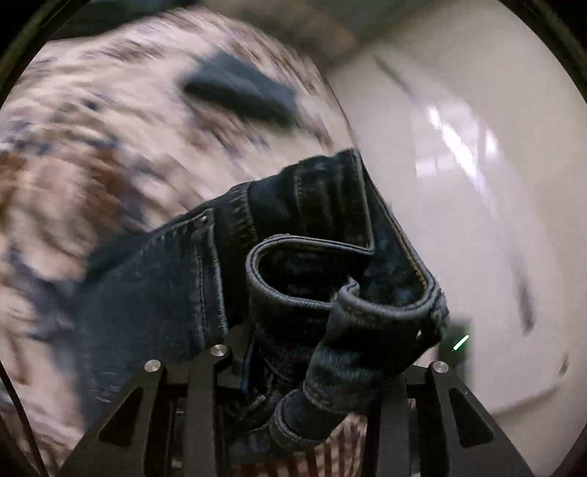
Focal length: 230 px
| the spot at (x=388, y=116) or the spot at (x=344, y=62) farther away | the spot at (x=344, y=62) |
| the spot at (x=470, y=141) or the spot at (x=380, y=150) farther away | the spot at (x=380, y=150) |
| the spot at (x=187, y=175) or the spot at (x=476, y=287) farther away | the spot at (x=476, y=287) |
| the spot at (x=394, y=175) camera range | 68.6 cm |
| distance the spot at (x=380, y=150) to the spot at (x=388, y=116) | 18.2 cm |
